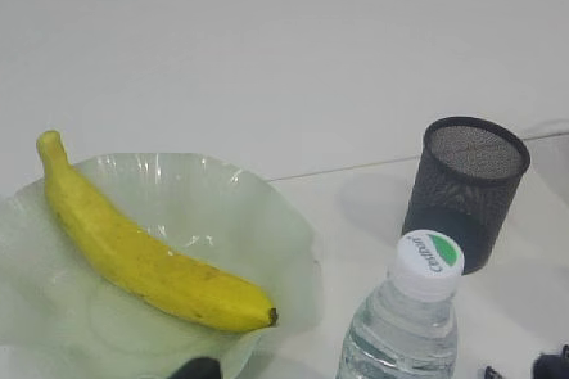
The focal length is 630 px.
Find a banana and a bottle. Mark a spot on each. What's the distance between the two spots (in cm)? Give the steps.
Banana: at (179, 284), depth ≈ 42.3 cm
Bottle: at (398, 352), depth ≈ 29.9 cm
Offset in the image plane ≈ 14.2 cm
Depth offset = 42.3 - 29.9 = 12.4 cm
Distance = sqrt(offset in the image plane^2 + depth offset^2) = sqrt(14.2^2 + 12.4^2) = 18.9 cm
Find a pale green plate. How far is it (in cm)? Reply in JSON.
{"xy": [39, 301], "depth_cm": 42.0}
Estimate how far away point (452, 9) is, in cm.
90.6
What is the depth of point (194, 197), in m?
0.495
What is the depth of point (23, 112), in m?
0.589
